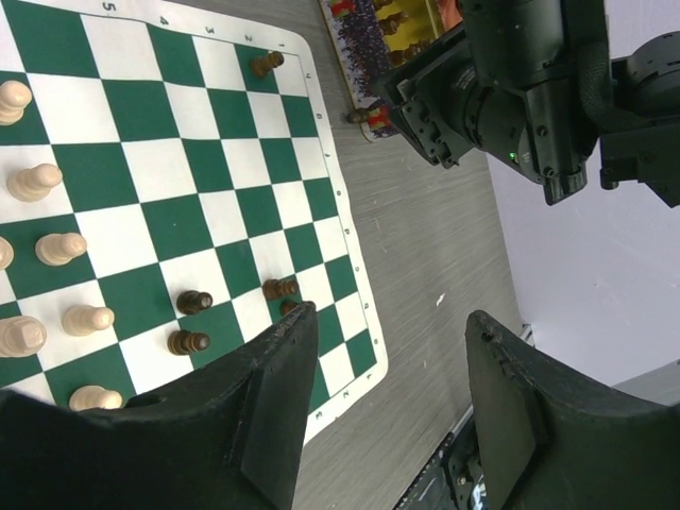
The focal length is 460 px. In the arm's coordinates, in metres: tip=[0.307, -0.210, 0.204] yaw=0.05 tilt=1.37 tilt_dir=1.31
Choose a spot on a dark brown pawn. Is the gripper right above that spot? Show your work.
Dark brown pawn: at (186, 342)
Spot straight below the gripper: (106, 351)
Gap right in the image ≈ 0.039 m
Gap up in the image ≈ 0.009 m
Image right, in the arm's axes = (cos(yaw), sin(yaw)) = (cos(0.05), sin(0.05)) = (0.999, 0.050)
Image up, in the arm's axes = (-sin(yaw), cos(yaw)) = (-0.050, 0.999)
Move = gap right · image right + gap up · image up = 0.039 · (0.999, 0.050) + 0.009 · (-0.050, 0.999) = (0.039, 0.011) m
Target = tip + move = (0.307, -0.210) + (0.039, 0.011) = (0.346, -0.199) m
Length of the move = √(0.039² + 0.011²) = 0.041 m
Lined up (within 0.02 m)? 0.041 ≥ 0.02, so no
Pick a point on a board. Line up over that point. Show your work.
Board: at (189, 146)
Spot straight below the gripper: (106, 351)
Gap right in the image ≈ 0.024 m
Gap up in the image ≈ 0.140 m
Image right, in the arm's axes = (cos(yaw), sin(yaw)) = (cos(0.05), sin(0.05)) = (0.999, 0.050)
Image up, in the arm's axes = (-sin(yaw), cos(yaw)) = (-0.050, 0.999)
Move = gap right · image right + gap up · image up = 0.024 · (0.999, 0.050) + 0.140 · (-0.050, 0.999) = (0.017, 0.141) m
Target = tip + move = (0.307, -0.210) + (0.017, 0.141) = (0.324, -0.069) m
Length of the move = √(0.017² + 0.141²) = 0.142 m
Lined up before the move (within 0.02 m)? 0.142 ≥ 0.02, so no
